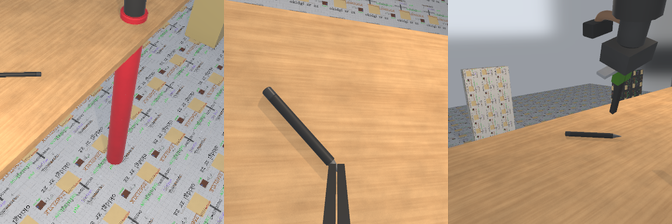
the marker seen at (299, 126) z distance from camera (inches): 8.4
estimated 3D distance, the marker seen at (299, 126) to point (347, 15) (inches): 56.9
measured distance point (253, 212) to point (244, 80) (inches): 5.7
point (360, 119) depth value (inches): 10.0
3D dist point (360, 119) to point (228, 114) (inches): 6.2
